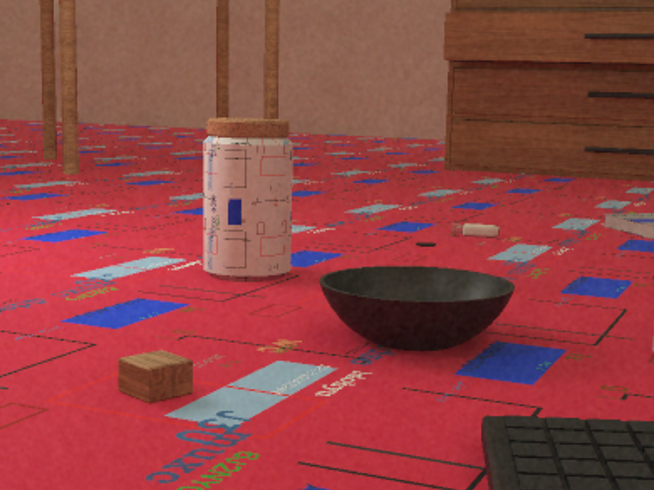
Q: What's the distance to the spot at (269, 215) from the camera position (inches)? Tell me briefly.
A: The depth is 34.6 inches.
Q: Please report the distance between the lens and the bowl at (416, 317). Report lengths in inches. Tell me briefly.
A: Its depth is about 24.7 inches.
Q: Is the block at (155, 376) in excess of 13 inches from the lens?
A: Yes.
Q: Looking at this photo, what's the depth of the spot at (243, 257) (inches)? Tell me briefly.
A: About 34.6 inches.
